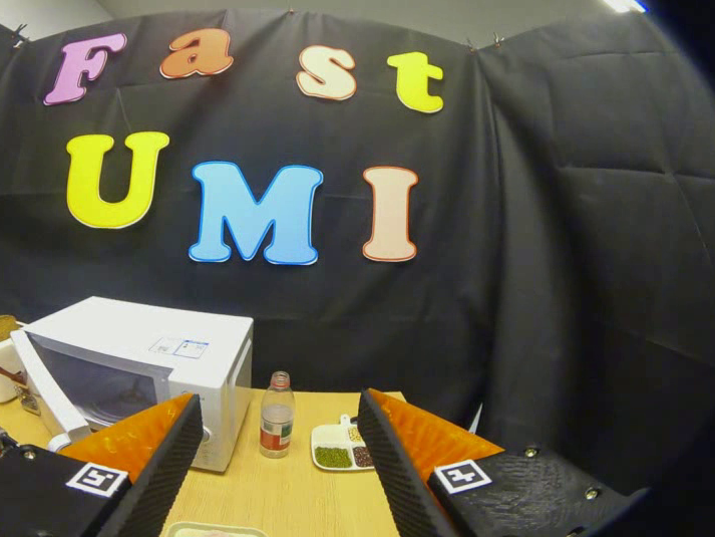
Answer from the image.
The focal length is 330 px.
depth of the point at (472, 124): 90.6 cm
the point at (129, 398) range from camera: 49.0 cm
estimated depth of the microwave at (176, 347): 44.5 cm
